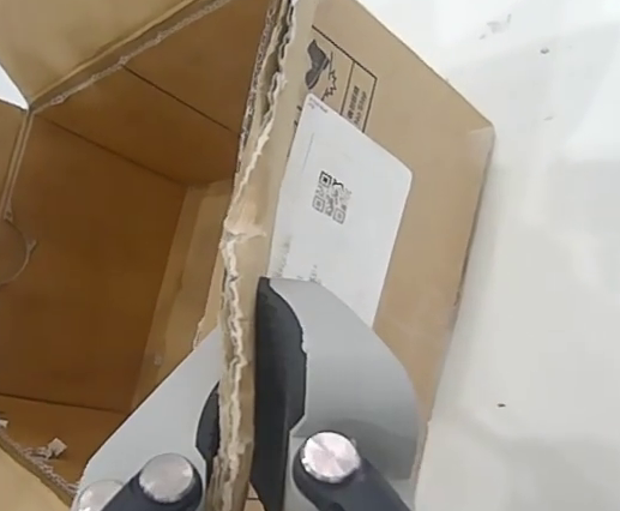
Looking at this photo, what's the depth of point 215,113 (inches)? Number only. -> 14.6
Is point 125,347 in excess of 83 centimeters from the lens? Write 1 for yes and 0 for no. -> 0
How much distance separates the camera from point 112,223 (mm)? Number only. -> 487
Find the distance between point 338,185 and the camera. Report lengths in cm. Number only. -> 24.2
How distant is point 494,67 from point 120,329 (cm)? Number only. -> 34.9
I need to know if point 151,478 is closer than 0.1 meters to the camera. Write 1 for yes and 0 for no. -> 1
